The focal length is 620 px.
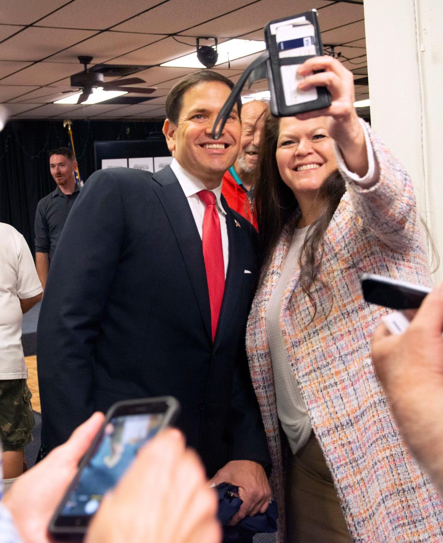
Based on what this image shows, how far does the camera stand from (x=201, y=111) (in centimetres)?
177

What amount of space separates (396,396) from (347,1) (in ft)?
16.8

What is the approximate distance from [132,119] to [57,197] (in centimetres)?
634

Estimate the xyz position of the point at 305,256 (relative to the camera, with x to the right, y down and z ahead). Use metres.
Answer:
(0.21, -0.04, 1.56)

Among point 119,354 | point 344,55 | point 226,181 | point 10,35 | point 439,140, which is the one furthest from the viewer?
point 344,55

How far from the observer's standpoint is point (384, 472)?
4.51 ft

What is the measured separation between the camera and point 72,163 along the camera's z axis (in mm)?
6395

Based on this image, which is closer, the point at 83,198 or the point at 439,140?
the point at 83,198

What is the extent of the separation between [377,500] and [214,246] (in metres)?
0.76

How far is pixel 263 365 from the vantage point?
1.65 meters

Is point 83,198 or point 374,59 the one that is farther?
point 374,59

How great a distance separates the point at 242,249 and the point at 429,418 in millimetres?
1119

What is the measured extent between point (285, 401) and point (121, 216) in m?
0.64

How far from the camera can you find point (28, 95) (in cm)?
895

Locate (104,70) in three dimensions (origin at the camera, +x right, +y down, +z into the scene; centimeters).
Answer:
(-138, -237, 732)

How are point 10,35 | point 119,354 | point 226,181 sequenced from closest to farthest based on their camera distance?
point 119,354
point 226,181
point 10,35

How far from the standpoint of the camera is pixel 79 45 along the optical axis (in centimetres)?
621

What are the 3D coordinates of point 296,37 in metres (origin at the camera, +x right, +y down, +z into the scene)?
(0.14, -0.42, 1.12)

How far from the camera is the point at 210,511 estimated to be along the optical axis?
498 millimetres

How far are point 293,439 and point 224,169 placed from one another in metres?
0.76

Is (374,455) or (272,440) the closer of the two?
(374,455)

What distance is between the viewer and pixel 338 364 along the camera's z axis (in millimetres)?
1454

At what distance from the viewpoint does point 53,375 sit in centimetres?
157
